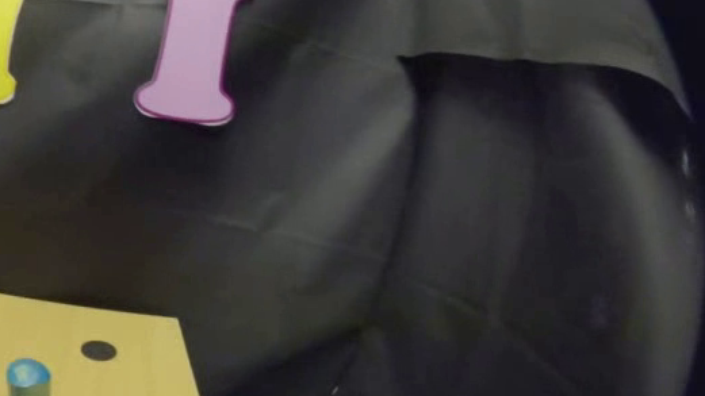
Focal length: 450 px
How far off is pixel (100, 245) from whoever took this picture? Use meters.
0.680 meters.
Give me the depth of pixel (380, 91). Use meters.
0.943 meters.
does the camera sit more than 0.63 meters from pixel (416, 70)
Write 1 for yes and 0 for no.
1
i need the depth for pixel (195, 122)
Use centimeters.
73.5 centimeters.
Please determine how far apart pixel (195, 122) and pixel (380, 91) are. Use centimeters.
40.7 centimeters.
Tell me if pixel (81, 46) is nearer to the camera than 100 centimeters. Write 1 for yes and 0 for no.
1
